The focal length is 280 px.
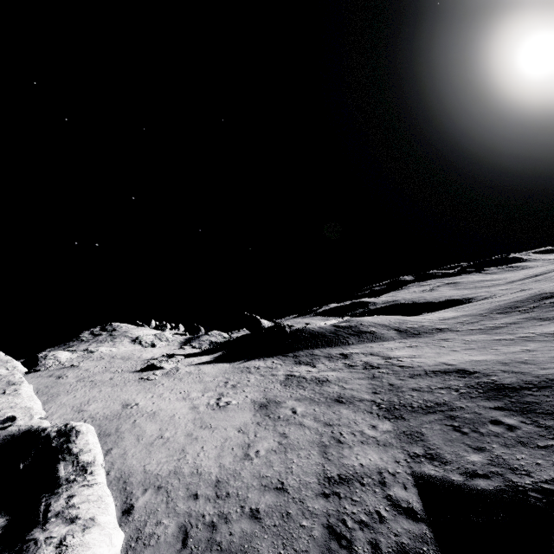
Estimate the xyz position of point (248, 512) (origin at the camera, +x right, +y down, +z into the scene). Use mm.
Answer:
(-824, 6703, 7871)

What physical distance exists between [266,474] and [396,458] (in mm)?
4304

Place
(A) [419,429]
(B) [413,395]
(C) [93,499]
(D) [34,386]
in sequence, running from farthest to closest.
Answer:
(D) [34,386] → (B) [413,395] → (A) [419,429] → (C) [93,499]

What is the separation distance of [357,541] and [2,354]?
37.3 metres

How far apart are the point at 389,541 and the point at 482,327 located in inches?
930

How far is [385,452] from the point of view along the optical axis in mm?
9414

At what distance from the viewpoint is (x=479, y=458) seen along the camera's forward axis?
7867 mm

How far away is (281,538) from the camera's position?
22.6 ft

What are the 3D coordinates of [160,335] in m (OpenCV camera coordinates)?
(-18.05, 9.06, 42.94)

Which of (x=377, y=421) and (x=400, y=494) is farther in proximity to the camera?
(x=377, y=421)

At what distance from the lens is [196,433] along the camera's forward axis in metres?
13.1

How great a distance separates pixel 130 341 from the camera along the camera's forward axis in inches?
1564

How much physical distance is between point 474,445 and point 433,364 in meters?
9.63

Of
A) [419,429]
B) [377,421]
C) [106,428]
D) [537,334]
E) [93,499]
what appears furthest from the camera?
[537,334]

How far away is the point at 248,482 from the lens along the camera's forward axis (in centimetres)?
907

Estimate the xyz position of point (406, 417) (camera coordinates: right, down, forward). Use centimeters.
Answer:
(533, 579, 1140)

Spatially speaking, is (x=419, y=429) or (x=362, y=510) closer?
(x=362, y=510)

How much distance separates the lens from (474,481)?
7.01 meters

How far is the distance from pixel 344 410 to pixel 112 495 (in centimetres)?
966

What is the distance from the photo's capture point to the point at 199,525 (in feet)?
25.5

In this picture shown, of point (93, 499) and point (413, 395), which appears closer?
point (93, 499)

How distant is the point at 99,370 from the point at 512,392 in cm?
3151

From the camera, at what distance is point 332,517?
23.6 feet
